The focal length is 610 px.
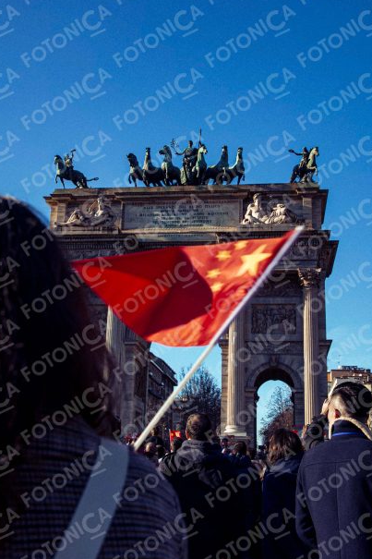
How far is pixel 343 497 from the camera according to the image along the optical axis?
3910mm

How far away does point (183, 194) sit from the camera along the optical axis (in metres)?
33.6

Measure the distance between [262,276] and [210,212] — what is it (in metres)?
29.6

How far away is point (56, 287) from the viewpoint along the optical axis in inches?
54.8

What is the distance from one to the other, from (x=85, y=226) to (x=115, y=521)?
111 ft

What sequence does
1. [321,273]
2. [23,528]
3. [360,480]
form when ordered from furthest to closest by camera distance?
[321,273]
[360,480]
[23,528]

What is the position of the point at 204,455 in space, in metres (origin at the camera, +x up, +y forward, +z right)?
(-1.54, 5.43, 0.16)

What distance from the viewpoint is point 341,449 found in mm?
3995

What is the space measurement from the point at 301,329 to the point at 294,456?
2648 cm

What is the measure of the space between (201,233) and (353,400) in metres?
28.6

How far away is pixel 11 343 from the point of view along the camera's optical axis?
4.15ft

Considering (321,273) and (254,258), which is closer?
(254,258)

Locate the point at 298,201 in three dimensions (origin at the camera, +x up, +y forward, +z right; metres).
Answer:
(4.22, 33.28, 6.11)

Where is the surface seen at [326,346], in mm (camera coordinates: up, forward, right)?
(-3370, 30997, 7034)

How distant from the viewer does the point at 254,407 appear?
3081 centimetres

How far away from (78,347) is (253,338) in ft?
101

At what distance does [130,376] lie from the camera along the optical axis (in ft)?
103

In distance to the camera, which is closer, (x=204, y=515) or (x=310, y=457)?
(x=310, y=457)

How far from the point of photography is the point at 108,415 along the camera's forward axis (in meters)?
1.47

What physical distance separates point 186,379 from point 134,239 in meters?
30.2

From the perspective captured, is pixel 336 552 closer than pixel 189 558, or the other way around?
pixel 336 552

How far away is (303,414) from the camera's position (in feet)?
97.6

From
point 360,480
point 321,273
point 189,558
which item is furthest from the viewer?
point 321,273
